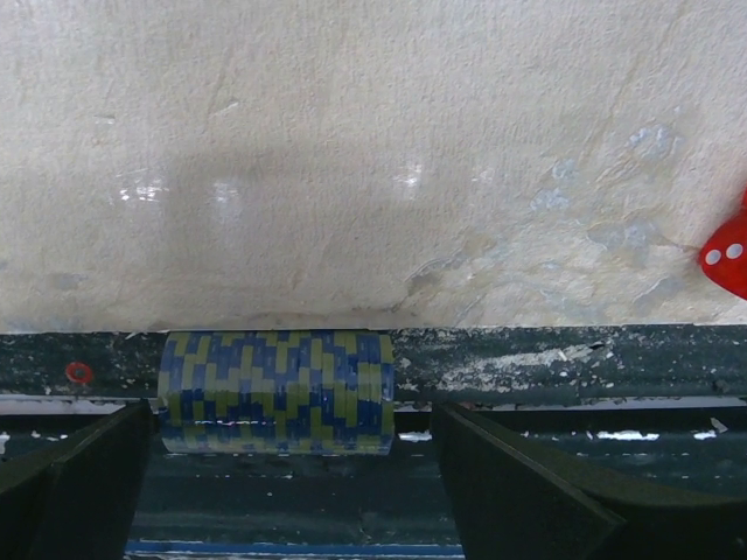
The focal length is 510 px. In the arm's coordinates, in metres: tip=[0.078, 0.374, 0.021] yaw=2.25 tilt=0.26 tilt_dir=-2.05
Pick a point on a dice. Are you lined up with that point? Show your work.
Dice: pixel (742, 253)
Spot straight below the gripper: (291, 411)
Gap right in the picture ~ 0.109 m
Gap up in the picture ~ 0.051 m
Picture right, in the arm's axes = (cos(yaw), sin(yaw)) = (cos(2.25), sin(2.25)) = (-0.628, 0.778)
Picture up, in the arm's axes = (-sin(yaw), cos(yaw)) = (-0.778, -0.628)
Move = gap right * picture right + gap up * picture up = 0.109 * (-0.628, 0.778) + 0.051 * (-0.778, -0.628) = (-0.108, 0.053) m
New position = tip + move = (0.078, 0.374) + (-0.108, 0.053) = (-0.030, 0.427) m
Distance to move = sqrt((-0.108)**2 + 0.053**2) = 0.120 m
Lined up (within 0.02 m)? 0.120 >= 0.02, so no
